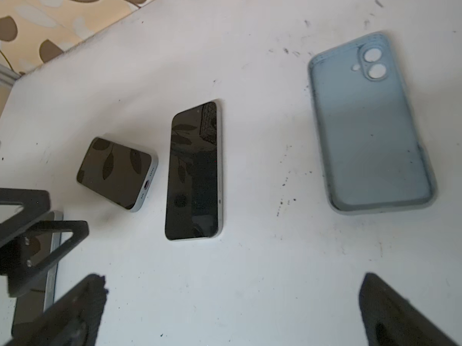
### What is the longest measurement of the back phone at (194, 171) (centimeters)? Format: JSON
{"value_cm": 14.5}

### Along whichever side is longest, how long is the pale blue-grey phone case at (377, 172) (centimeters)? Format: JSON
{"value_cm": 15.3}

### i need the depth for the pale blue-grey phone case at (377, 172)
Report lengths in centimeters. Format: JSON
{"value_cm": 20.6}

